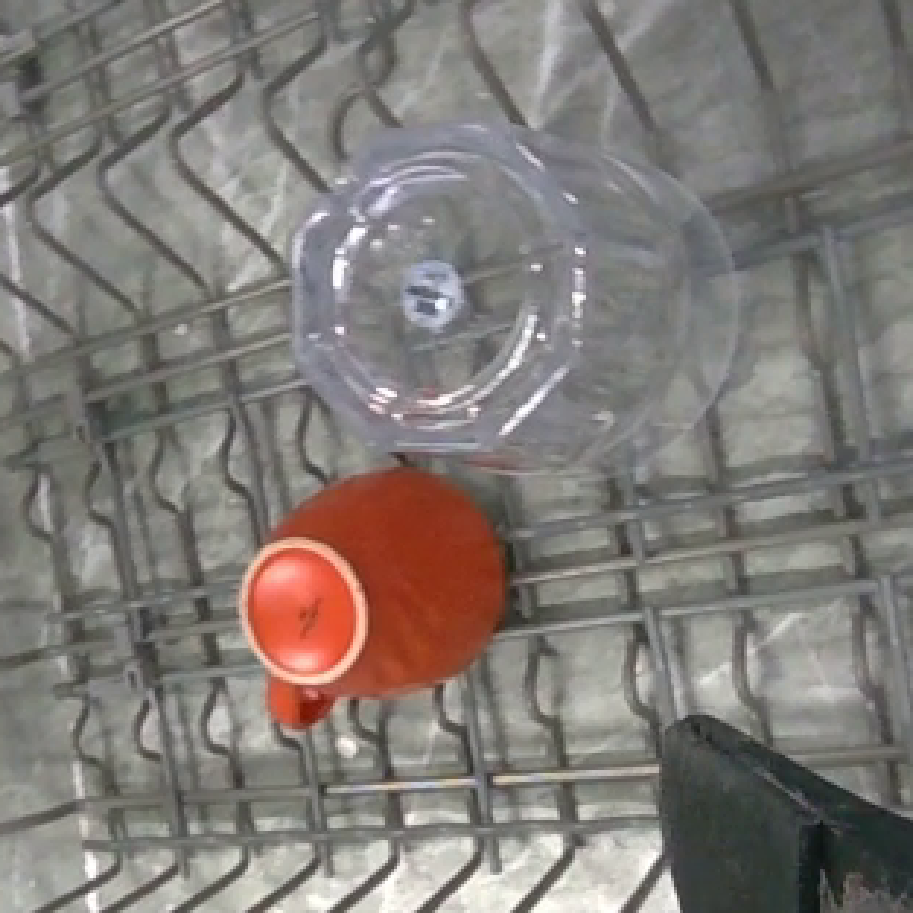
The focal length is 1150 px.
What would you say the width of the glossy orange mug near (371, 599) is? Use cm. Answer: Approximately 7.4 centimetres
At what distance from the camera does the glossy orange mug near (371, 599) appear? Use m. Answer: Approximately 0.284 metres
